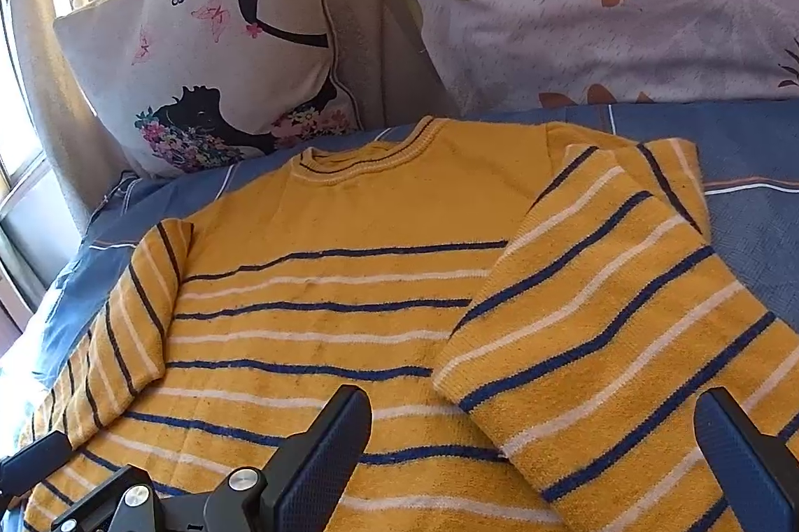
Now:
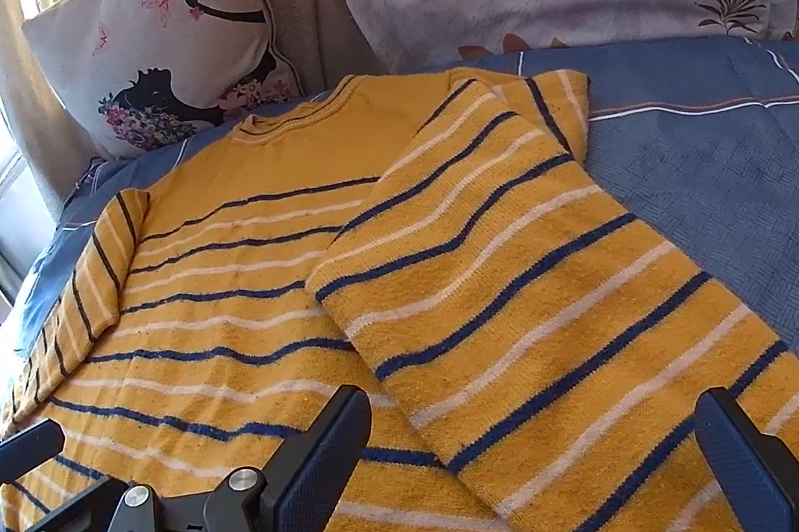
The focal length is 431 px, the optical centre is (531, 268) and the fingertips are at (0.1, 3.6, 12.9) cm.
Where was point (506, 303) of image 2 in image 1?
[670, 412]
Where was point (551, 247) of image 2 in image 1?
[712, 354]
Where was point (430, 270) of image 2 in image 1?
[581, 372]
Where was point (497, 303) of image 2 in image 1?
[660, 411]
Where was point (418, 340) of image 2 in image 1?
[584, 455]
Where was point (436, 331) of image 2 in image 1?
[599, 444]
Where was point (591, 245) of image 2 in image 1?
[744, 349]
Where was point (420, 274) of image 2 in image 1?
[572, 377]
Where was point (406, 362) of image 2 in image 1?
[577, 481]
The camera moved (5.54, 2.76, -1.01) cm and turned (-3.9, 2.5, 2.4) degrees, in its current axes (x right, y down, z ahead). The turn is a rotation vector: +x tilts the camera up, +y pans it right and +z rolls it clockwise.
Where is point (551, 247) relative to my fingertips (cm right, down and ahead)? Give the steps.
In image 1: (712, 354)
Lens distortion: too large to triangulate
Depth by eye ≈ 16.7 cm
Right of the camera = (x - centre x) * depth / focal length = (551 - 531) * 16.7 / 431 = 0.8 cm
Down from the camera = (y - centre y) * depth / focal length = (247 - 268) * 16.7 / 431 = -0.8 cm
Offset = (right, down, depth) - fingertips = (0.8, -0.8, 16.7) - (0.1, 3.6, 12.9) = (0.7, -4.4, 3.8) cm
Would the fingertips close on that exact spot? no
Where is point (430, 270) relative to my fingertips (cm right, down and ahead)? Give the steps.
In image 1: (581, 372)
Lens distortion: small
Without the rotation = (581, 372) rotated by (3.9, -2.5, -2.4) degrees = (565, 339)
Disparity in x = 565 - 430 = 135 px
Pixels from centre = 565 - 531 = 34 px
Depth = (focal length * move right - pixels from centre * move ahead) / disparity = (431 * 5.54 - 34 * (-1.01)) / 135 = (2387.74 - (-34.34)) / 135 = 2422.08 / 135 = 17.9 cm
Right of the camera = (x - centre x) * depth / focal length = (430 - 531) * 17.9 / 431 = -4.2 cm
Down from the camera = (y - centre y) * depth / focal length = (270 - 268) * 17.9 / 431 = 0.1 cm
Offset = (right, down, depth) - fingertips = (-4.2, 0.1, 17.9) - (0.1, 3.6, 12.9) = (-4.3, -3.5, 5.0) cm
Would the fingertips close on that exact spot? no
